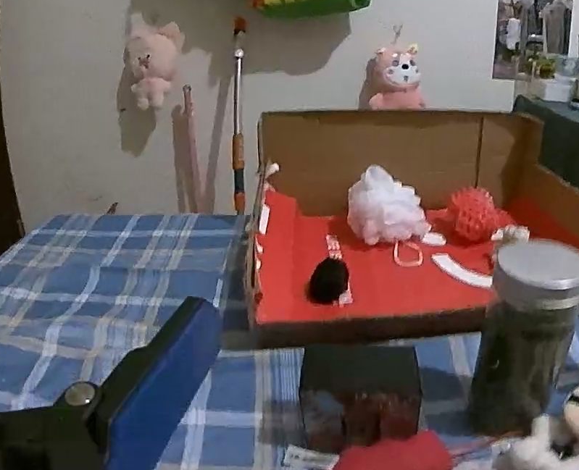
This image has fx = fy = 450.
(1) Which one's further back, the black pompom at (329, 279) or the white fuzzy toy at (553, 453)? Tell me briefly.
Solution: The black pompom.
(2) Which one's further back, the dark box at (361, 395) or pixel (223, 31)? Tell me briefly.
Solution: Pixel (223, 31).
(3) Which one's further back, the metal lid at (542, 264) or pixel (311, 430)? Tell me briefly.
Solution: Pixel (311, 430).
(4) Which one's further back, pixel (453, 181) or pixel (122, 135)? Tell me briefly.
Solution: Pixel (122, 135).
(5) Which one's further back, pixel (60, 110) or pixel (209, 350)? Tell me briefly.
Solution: Pixel (60, 110).
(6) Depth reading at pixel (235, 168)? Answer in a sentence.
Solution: Pixel (235, 168) sits about 1239 mm away.
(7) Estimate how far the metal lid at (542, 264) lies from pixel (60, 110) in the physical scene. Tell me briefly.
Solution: approx 1554 mm
